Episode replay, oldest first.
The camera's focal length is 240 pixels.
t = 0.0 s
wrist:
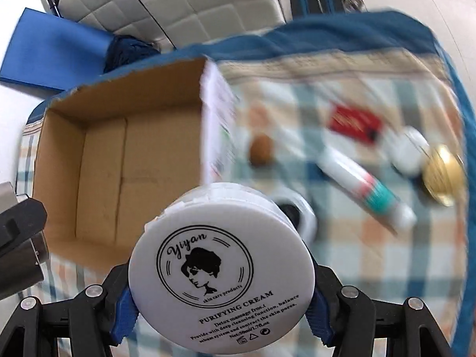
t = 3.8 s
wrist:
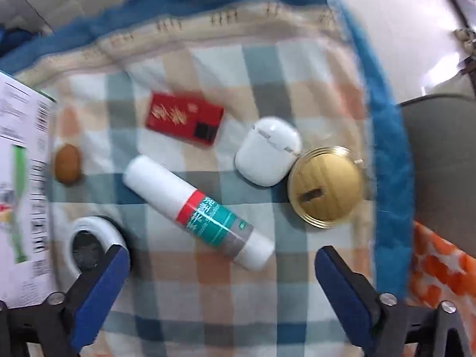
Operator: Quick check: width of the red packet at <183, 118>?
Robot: approximately 3.8 cm
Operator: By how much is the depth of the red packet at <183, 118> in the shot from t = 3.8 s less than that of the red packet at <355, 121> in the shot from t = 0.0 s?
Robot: 4.6 cm
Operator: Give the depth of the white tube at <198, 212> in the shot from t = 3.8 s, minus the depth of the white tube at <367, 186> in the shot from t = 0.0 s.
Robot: -4.2 cm
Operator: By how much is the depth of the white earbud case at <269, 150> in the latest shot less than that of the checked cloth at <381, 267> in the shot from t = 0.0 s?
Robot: 4.2 cm
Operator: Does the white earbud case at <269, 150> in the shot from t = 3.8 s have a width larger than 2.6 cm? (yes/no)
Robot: yes
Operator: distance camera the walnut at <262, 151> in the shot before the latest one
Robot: approximately 29.0 cm
